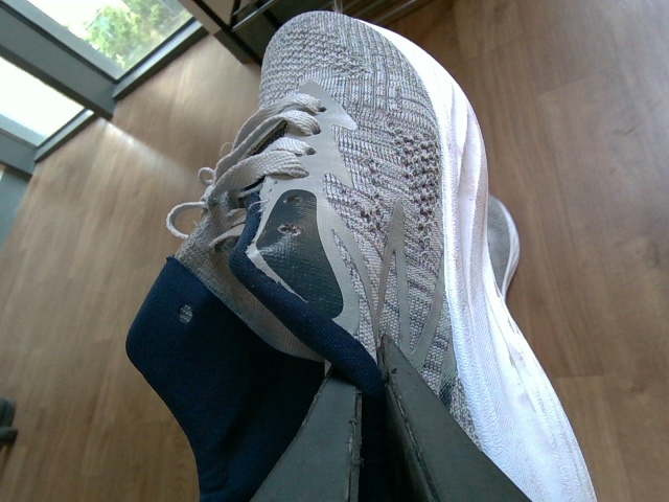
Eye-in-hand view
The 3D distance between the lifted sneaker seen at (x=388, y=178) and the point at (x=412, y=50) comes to 7.3 centimetres.
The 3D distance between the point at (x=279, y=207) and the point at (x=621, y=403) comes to 52.1 centimetres.
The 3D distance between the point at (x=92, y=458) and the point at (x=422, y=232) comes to 115.8 centimetres.
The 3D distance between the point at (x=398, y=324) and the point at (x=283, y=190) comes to 4.7 centimetres.
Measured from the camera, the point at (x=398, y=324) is 11.2 centimetres away.
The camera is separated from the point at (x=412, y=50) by 16.8 centimetres.
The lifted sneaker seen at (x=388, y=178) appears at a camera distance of 12.8 centimetres.
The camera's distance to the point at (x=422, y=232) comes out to 12.9 centimetres.
